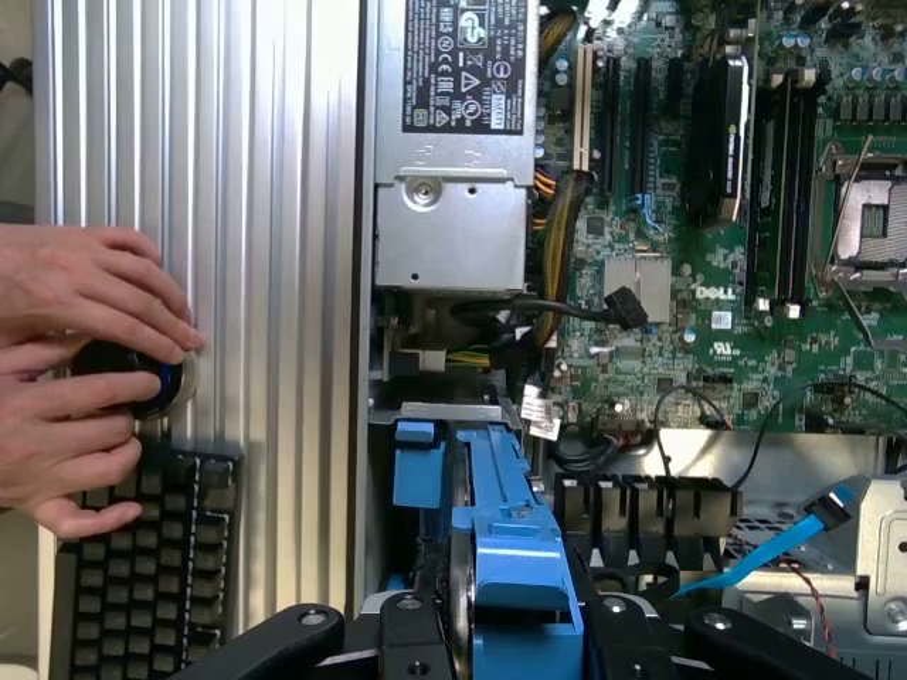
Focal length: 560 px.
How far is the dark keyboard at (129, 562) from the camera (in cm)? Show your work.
Actual size ≈ 12.2 cm
Edge pixels: (57, 557), (229, 569)
Size in the image = √((229 − 57)² + (569 − 557)²) = 172 px
Depth = focal length × actual size ÷ size in the image = 560 × 12.2 ÷ 172 = 39.7 cm
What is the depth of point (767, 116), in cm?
35.7
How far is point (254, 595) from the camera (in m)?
0.42
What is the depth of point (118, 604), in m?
0.39
